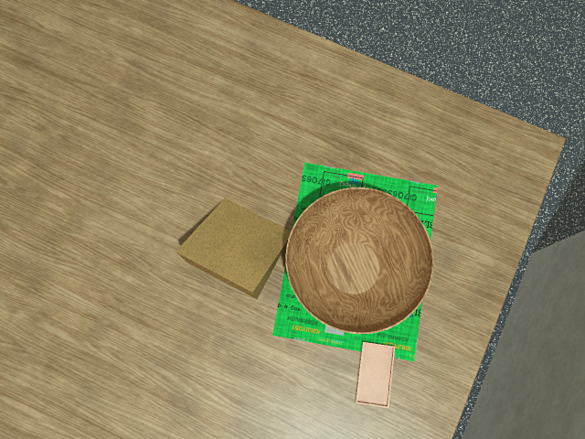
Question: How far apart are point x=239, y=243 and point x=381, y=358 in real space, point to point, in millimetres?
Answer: 318 millimeters

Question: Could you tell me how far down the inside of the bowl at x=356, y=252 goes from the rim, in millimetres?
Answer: 108 millimeters

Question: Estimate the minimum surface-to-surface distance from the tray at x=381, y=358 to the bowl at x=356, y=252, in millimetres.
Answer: 51 millimeters

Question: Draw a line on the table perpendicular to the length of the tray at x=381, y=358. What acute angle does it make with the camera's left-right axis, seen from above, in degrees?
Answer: 8°

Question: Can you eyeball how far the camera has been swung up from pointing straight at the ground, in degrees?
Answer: 13°

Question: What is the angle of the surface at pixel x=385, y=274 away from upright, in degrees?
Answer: 51°

